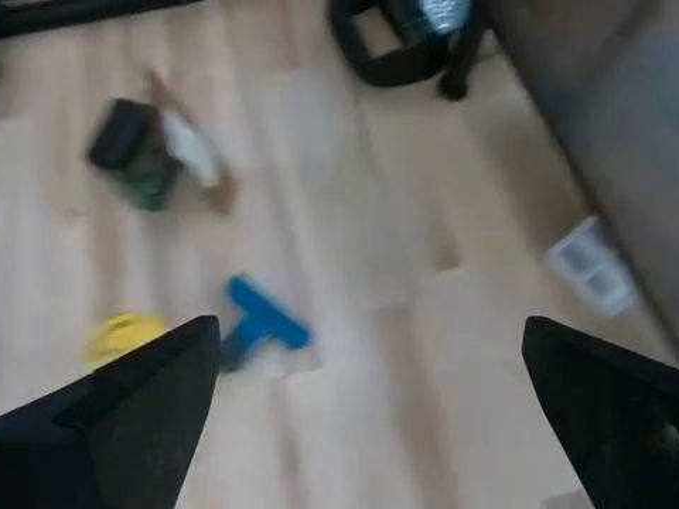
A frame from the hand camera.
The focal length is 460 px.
Pick the nearer of the yellow-lidded jar at x=125, y=337 and the small dark grey box at x=123, y=135.

the yellow-lidded jar

Of the reddish-brown packet at x=194, y=153 and point x=633, y=444, which one is farther from the camera?

the reddish-brown packet at x=194, y=153

How far is point x=105, y=381 away from the yellow-lidded jar at x=125, y=337? No need to be exact.

about 205 millimeters

Could you estimate how far point x=224, y=217 is from the camera? No need to be exact.

about 397 millimeters

what is distance between point x=500, y=272 and the small dark grey box at x=123, y=135
No need to be exact.

about 311 millimeters

Would point x=105, y=381 be farther from the viewpoint than point x=26, y=36? Write 1 for yes and 0 for no.

0

Camera distance of point x=427, y=290? No need to be exact.

about 375 millimeters

Work out whether point x=500, y=272 or point x=60, y=91 is the more distant one.

point x=60, y=91

